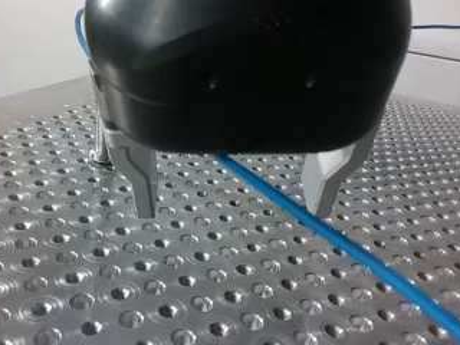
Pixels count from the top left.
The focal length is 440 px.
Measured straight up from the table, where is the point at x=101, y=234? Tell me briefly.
Relative to the table, the height of the point at x=101, y=234 is 0.0 centimeters.
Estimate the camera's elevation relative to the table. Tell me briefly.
The camera is 11.2 centimeters above the table.
